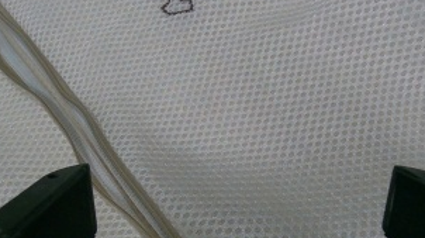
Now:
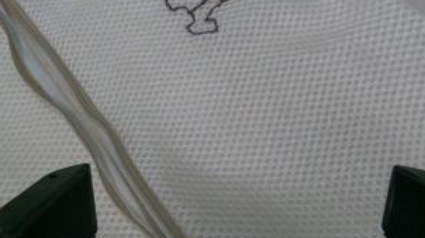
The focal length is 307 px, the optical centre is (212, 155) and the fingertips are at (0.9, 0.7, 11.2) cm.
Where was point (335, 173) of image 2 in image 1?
[315, 147]
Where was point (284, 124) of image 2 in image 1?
[263, 100]
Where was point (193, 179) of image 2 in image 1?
[172, 158]
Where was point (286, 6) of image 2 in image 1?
out of view
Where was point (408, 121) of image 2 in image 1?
[387, 91]
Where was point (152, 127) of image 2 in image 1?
[129, 109]
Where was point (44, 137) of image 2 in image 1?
[21, 124]
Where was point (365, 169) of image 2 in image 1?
[344, 141]
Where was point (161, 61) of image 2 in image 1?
[137, 43]
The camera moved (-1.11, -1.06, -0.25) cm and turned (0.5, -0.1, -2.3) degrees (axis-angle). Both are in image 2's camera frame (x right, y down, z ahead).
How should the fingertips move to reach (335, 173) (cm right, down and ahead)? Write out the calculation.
Same point in image 1: (315, 147)
Lens distortion: small
Without the rotation = (315, 147) rotated by (-0.5, 0.1, 2.3) degrees = (316, 154)
Disparity in x = 316 − 335 = -19 px
Pixels from centre = 316 − 212 = 104 px
Depth = (focal length × move right − pixels from centre × move ahead) / disparity = (307 × (-1.11) − 104 × (-0.25)) / (-19) = (-340.77 − (-26)) / (-19) = -314.77 / (-19) = 16.6 cm
Right of the camera = (x − centre x) × depth / focal length = (335 − 212) × 16.6 / 307 = 6.7 cm
Down from the camera = (y − centre y) × depth / focal length = (173 − 155) × 16.6 / 307 = 1.0 cm
Offset = (right, down, depth) − fingertips = (6.7, 1.0, 16.6) − (0.9, 0.7, 11.2) = (5.8, 0.3, 5.4) cm
Between the fingers? no
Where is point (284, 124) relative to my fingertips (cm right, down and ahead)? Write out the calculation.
Same point in image 1: (263, 100)
Lens distortion: small
Without the rotation = (263, 100) rotated by (-0.5, 0.1, 2.3) degrees = (266, 105)
Disparity in y = 105 − 124 = -19 px
Pixels from centre = 105 − 155 = -50 px
Depth = (focal length × move down − pixels from centre × move ahead) / disparity = (307 × (-1.06) − (-50) × (-0.25)) / (-19) = (-325.42 − 12.5) / (-19) = -337.92 / (-19) = 17.8 cm
Right of the camera = (x − centre x) × depth / focal length = (284 − 212) × 17.8 / 307 = 4.2 cm
Down from the camera = (y − centre y) × depth / focal length = (124 − 155) × 17.8 / 307 = -1.8 cm
Offset = (right, down, depth) − fingertips = (4.2, -1.8, 17.8) − (0.9, 0.7, 11.2) = (3.3, -2.5, 6.6) cm
Between the fingers? no
